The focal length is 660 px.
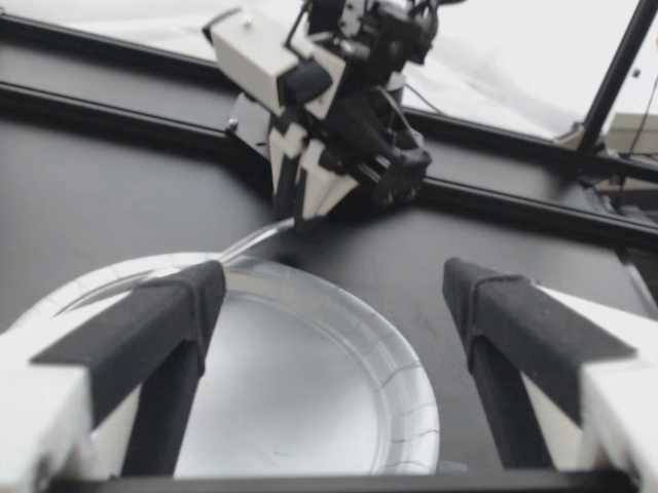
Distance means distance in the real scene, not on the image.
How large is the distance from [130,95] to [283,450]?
0.437m

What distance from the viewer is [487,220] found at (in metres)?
0.606

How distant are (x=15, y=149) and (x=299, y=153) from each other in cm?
24.3

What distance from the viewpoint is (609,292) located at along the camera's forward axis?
548mm

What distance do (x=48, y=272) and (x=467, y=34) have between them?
2.078 feet

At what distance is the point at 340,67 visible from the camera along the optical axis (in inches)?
15.34

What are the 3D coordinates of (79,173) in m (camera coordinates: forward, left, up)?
(0.522, 0.215, 0.056)

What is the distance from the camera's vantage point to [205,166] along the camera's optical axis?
1.880ft

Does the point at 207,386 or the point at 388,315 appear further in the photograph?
the point at 388,315

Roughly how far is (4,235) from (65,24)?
1.385 feet

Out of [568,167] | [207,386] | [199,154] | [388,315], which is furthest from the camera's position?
[568,167]

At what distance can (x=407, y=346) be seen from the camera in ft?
1.351

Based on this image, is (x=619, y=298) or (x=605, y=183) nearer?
(x=619, y=298)

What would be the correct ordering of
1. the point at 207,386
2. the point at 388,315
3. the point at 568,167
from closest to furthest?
the point at 207,386 < the point at 388,315 < the point at 568,167

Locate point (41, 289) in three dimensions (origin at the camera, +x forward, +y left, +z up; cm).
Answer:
(40.6, 19.1, -2.9)

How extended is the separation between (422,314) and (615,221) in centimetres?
27.0

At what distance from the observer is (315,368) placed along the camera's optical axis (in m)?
0.399

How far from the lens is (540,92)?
2.755 feet

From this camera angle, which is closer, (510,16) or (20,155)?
(20,155)

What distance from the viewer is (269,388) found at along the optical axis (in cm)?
37.8

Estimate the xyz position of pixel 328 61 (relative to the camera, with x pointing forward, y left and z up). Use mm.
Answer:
(390, 12, 109)

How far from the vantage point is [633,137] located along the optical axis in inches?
35.78

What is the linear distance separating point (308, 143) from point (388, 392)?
180 mm
